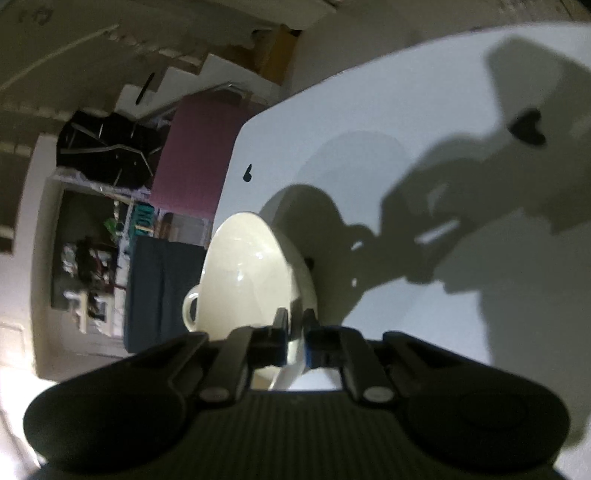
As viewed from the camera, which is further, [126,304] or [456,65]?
[126,304]

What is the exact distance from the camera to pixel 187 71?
1.518 m

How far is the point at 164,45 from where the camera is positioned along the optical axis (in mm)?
1405

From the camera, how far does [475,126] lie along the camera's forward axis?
12.7cm

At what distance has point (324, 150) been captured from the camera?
9.18 inches

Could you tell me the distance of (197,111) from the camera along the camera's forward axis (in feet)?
4.773

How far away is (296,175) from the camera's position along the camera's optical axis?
10.27 inches

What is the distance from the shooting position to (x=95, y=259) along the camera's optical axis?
4.925 feet

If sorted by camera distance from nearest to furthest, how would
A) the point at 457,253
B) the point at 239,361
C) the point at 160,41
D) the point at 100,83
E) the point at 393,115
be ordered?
the point at 239,361
the point at 457,253
the point at 393,115
the point at 100,83
the point at 160,41

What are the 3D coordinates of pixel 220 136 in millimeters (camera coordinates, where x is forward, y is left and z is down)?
(1532, 441, -616)

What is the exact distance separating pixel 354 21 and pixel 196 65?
1.092 metres

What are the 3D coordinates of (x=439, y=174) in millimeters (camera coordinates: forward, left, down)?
(144, -83, -39)

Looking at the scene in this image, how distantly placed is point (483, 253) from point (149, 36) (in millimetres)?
2153

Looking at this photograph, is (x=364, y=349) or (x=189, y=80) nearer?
(x=364, y=349)

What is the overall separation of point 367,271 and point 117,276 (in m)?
1.808

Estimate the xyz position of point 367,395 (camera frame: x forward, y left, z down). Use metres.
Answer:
(0.054, -0.016, 0.035)

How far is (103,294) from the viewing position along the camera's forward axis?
4.931 feet

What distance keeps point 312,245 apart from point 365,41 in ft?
5.346

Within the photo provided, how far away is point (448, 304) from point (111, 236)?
2.006 m

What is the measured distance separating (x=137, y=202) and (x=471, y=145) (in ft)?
5.703

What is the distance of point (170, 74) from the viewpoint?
4.742 ft

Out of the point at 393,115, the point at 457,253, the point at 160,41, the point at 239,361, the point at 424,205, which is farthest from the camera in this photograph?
the point at 160,41
